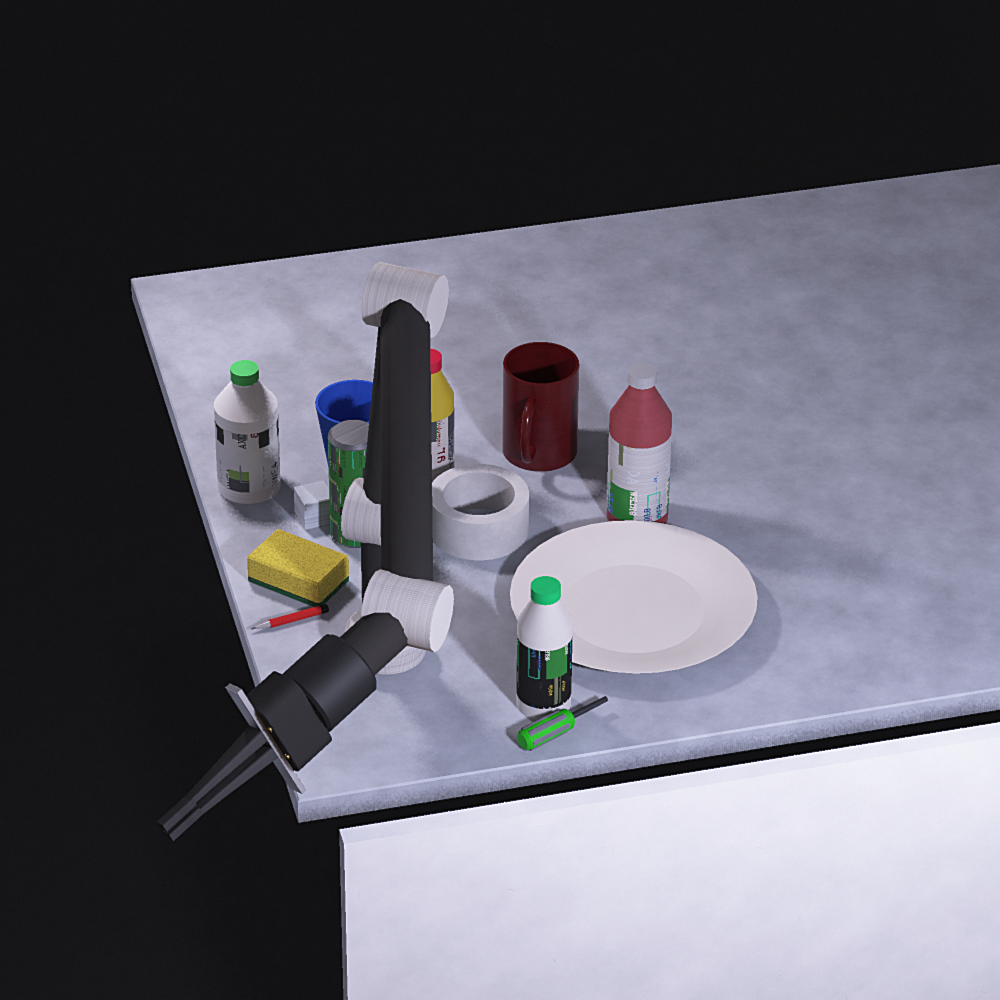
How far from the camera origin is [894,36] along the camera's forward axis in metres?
6.660

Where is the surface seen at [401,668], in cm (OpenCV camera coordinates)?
(-9.9, 17.0, 390.5)

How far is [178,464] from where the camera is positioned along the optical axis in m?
5.649

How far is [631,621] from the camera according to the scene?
397.6 centimetres

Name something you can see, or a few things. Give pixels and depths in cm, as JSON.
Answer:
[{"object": "sponge", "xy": [298, 568], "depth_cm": 399.6}, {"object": "cube", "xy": [312, 504], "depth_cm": 408.6}]

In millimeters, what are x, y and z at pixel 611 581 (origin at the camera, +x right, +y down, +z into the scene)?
(116, 85, 4030)

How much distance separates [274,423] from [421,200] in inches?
85.36

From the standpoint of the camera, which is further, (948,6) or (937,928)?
(948,6)

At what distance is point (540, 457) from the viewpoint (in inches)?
164.53

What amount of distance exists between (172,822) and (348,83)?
326.2cm

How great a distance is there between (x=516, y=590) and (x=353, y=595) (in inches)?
6.72

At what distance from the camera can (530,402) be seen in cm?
412.2

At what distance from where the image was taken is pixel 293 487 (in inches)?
163.96

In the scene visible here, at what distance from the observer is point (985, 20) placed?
22.003 ft

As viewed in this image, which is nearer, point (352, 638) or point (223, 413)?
point (352, 638)

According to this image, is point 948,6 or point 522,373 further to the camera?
point 948,6

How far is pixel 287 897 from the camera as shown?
4.906 metres

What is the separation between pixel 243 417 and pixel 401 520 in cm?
56.2
